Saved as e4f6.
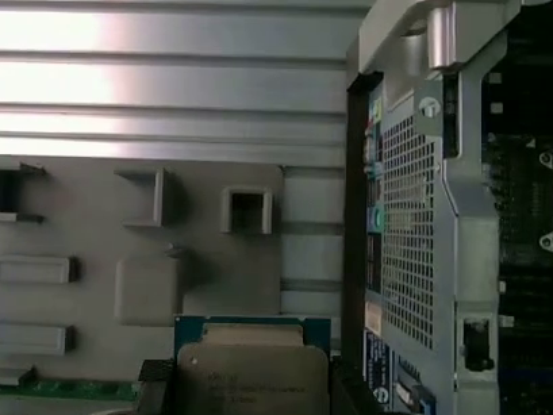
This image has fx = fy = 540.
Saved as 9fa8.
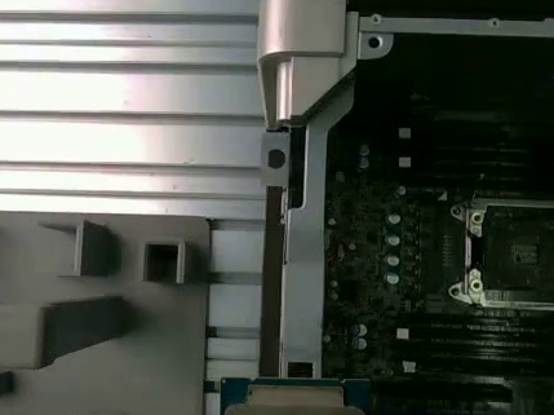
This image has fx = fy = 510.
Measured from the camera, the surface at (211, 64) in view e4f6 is 387 millimeters away.
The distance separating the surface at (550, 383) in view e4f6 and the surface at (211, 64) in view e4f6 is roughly 308 millimeters.
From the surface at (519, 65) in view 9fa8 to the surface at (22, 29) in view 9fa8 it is 361 millimeters.
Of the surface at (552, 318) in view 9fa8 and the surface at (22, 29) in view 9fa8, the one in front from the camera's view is the surface at (552, 318) in view 9fa8.
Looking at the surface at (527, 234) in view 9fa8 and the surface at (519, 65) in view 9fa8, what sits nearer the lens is the surface at (519, 65) in view 9fa8.
